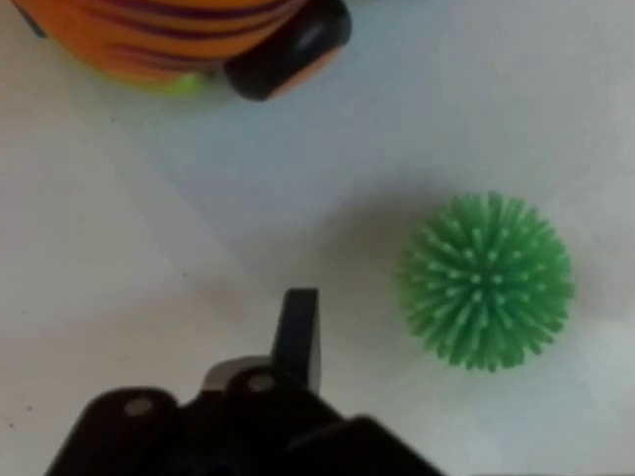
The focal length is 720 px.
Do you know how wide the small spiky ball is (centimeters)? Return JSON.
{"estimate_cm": 3.8}
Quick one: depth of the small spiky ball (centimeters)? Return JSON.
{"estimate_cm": 15.6}
